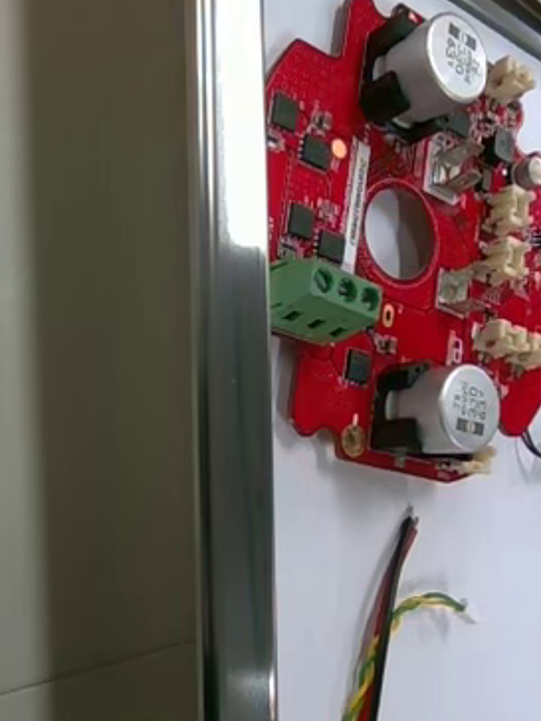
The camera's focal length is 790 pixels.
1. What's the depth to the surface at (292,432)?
around 0.149 m
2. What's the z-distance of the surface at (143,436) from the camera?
around 0.120 m
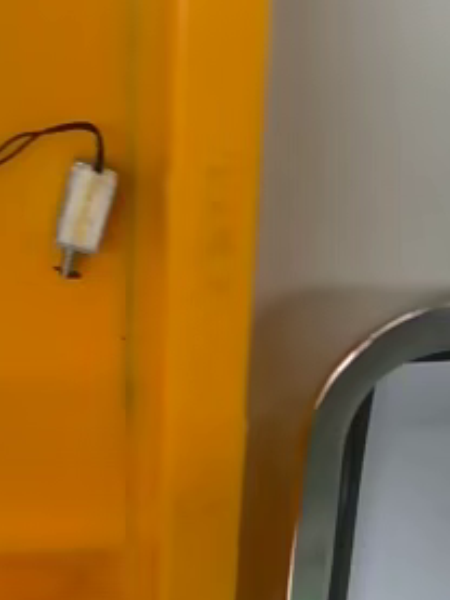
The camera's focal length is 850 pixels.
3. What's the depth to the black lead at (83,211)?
around 0.206 m
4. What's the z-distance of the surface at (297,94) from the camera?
around 0.216 m
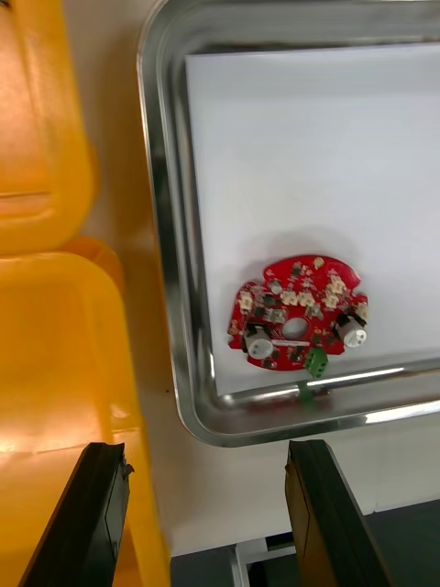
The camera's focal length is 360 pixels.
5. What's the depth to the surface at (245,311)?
around 0.227 m
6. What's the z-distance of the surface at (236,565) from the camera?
around 0.578 m
